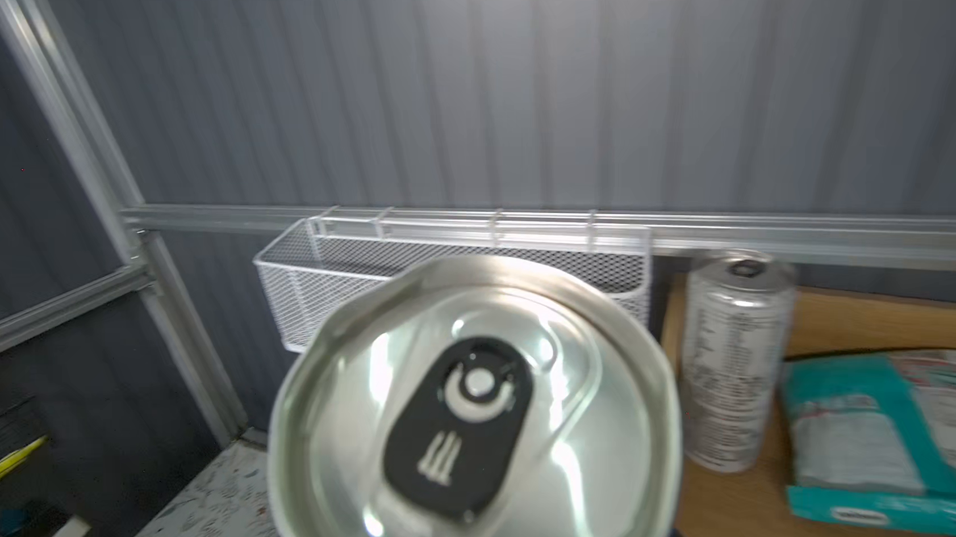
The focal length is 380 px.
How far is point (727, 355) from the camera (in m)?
0.239
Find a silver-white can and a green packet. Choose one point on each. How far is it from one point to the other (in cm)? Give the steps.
Silver-white can: at (743, 293), depth ≈ 22.5 cm
Green packet: at (921, 449), depth ≈ 23.5 cm
Offset across the image ≈ 14.7 cm
Depth offset = 23.5 - 22.5 = 1.0 cm
Distance = sqrt(offset across the image^2 + depth offset^2) = sqrt(14.7^2 + 1.0^2) = 14.7 cm
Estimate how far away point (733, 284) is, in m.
0.232
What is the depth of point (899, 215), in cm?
29.7
